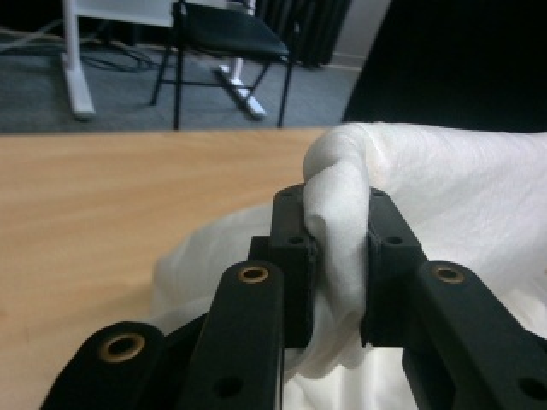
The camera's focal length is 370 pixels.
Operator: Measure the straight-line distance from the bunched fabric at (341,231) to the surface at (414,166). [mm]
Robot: about 78 millimeters
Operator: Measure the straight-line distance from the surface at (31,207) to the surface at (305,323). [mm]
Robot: about 307 millimeters
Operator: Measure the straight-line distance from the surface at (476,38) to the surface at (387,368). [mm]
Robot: about 1384 millimeters
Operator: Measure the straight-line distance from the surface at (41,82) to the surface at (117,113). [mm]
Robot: about 353 millimeters
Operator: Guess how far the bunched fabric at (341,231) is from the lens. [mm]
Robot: about 84 millimeters
